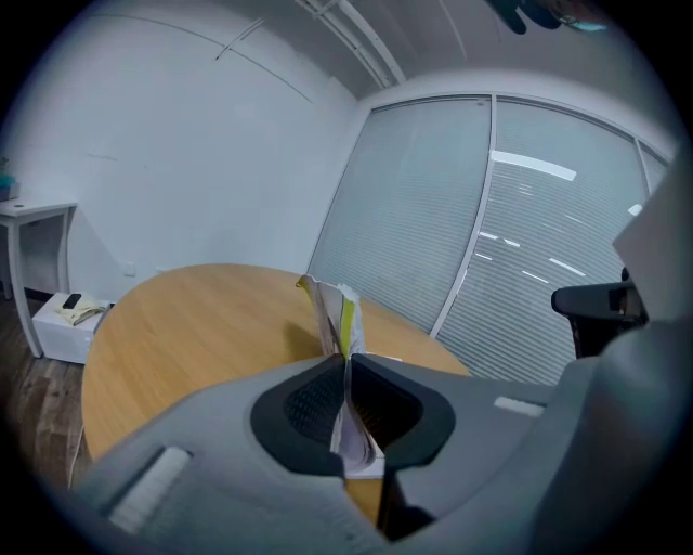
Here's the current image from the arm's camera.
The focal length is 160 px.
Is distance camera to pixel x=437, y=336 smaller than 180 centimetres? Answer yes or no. yes
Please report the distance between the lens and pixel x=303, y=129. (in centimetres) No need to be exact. 111 centimetres
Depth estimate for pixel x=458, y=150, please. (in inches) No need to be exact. 29 inches
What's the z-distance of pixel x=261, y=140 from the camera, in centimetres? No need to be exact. 98 centimetres
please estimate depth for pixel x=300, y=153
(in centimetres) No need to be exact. 117 centimetres
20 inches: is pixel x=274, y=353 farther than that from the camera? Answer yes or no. no
